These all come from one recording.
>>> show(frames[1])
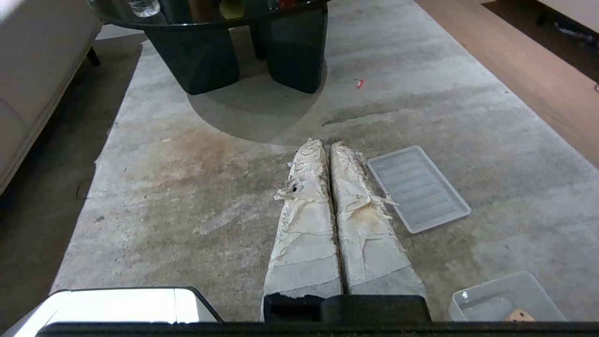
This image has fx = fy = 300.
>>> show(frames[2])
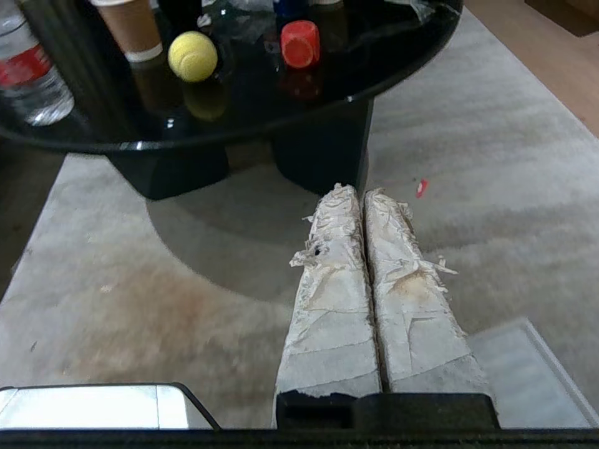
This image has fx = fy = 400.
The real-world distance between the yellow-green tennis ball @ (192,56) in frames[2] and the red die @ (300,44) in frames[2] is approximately 15cm.
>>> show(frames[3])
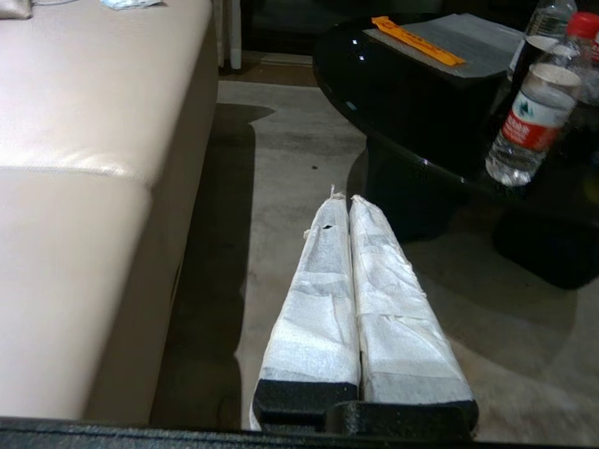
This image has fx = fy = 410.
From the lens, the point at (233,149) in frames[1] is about 104cm away.
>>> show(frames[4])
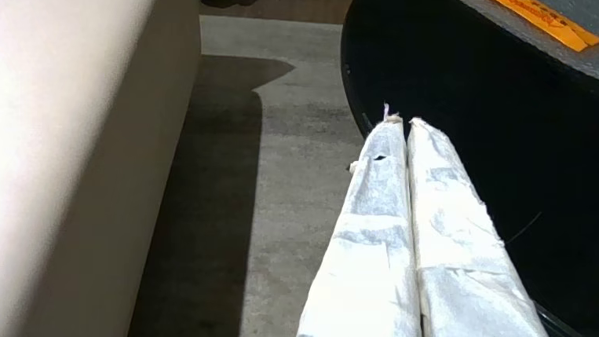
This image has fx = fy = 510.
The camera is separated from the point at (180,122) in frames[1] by 115cm.
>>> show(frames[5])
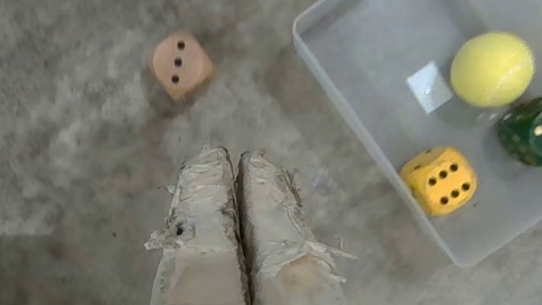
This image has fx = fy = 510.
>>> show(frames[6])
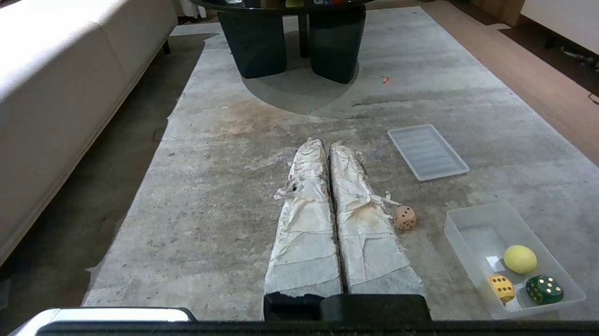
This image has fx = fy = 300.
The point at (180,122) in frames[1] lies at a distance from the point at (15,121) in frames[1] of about 47cm.
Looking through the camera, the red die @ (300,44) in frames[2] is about 56cm away.
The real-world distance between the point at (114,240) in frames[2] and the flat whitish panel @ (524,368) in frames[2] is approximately 94cm.
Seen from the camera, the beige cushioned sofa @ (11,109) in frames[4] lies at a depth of 48cm.
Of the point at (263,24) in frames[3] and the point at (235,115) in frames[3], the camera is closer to the point at (235,115) in frames[3].
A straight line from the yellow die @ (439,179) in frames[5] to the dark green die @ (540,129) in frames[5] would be 10cm long.
